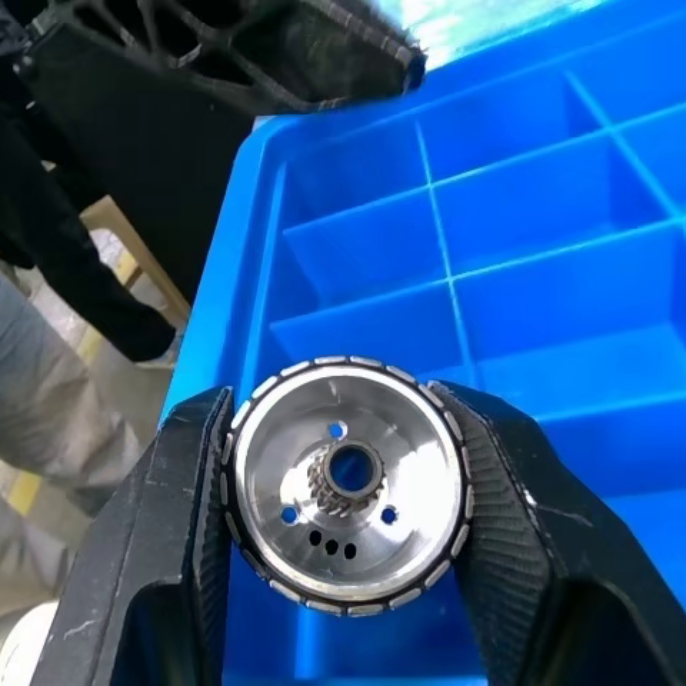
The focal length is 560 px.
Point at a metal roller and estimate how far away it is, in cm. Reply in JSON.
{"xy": [346, 489], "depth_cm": 8.7}
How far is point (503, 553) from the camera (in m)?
0.070
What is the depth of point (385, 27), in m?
0.085
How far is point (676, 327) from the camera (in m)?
0.146
